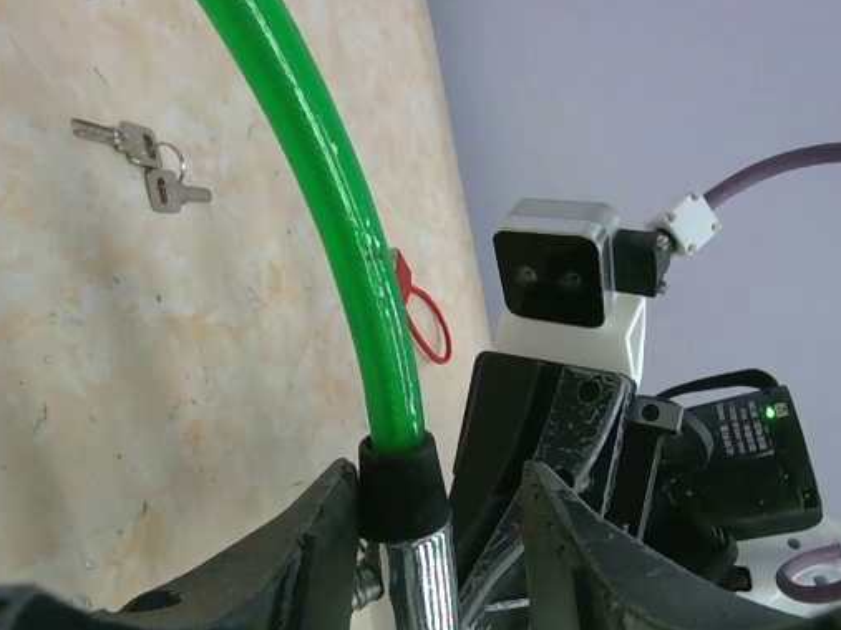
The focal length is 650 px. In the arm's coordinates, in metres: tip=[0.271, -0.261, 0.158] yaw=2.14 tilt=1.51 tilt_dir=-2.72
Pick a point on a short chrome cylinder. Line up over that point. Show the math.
Short chrome cylinder: at (420, 599)
Spot straight below the gripper: (14, 549)
Offset right in the image ≈ 0.002 m
Offset up in the image ≈ -0.026 m
Image right, in the arm's axes = (cos(yaw), sin(yaw)) = (cos(2.14), sin(2.14)) = (-0.539, 0.842)
Image up, in the arm's axes = (-sin(yaw), cos(yaw)) = (-0.842, -0.539)
Move = offset right · image right + offset up · image up = 0.002 · (-0.539, 0.842) + (-0.026) · (-0.842, -0.539) = (0.021, 0.016) m
Target = tip + move = (0.271, -0.261) + (0.021, 0.016) = (0.292, -0.245) m
Distance to move = √(0.021² + 0.016²) = 0.026 m
Lined up already (within 0.02 m)? 0.026 ≥ 0.02, so no
